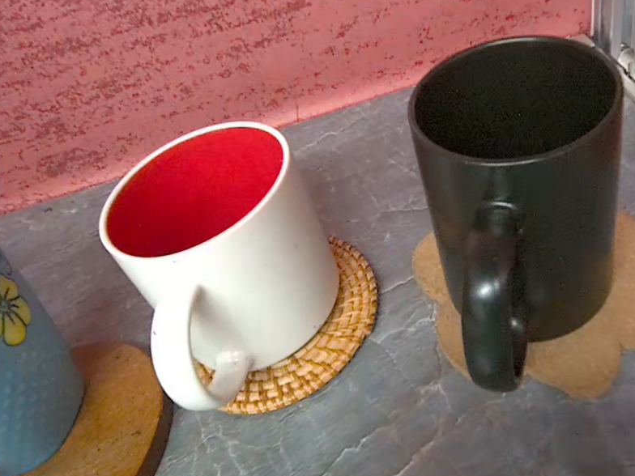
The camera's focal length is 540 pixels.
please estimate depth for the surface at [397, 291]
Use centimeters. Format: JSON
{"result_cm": 28.7}

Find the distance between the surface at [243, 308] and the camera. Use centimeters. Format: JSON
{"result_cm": 23.8}

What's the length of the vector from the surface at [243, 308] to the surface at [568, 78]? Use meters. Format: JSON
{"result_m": 0.163}

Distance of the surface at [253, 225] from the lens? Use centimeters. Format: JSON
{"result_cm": 22.2}

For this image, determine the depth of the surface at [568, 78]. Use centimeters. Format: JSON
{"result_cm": 21.2}

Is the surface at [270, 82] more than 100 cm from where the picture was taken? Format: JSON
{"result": false}

